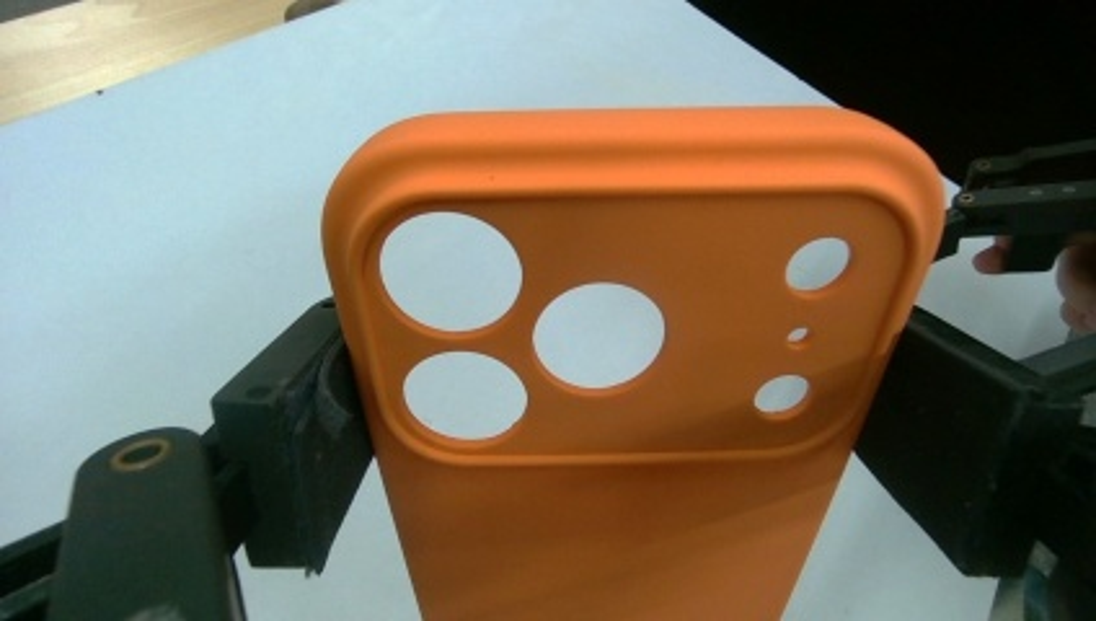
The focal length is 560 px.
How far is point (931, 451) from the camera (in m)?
0.07
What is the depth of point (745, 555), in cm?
9.6
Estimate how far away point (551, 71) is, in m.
0.39
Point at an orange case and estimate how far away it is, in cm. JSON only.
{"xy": [634, 511], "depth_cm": 9.1}
